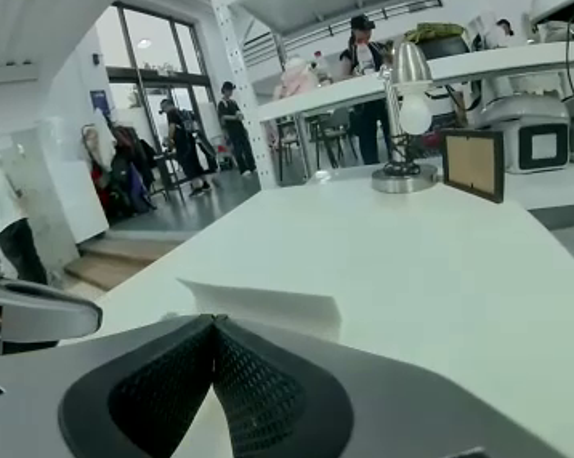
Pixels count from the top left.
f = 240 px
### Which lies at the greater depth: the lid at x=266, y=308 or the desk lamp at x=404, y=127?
desk lamp

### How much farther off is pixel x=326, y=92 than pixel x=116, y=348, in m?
0.568

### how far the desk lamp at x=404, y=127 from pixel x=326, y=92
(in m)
0.374

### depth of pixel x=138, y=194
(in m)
3.034

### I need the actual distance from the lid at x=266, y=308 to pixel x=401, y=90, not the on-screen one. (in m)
0.336

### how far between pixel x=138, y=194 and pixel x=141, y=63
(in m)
2.889

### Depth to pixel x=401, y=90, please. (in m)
0.314

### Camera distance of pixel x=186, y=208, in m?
2.781

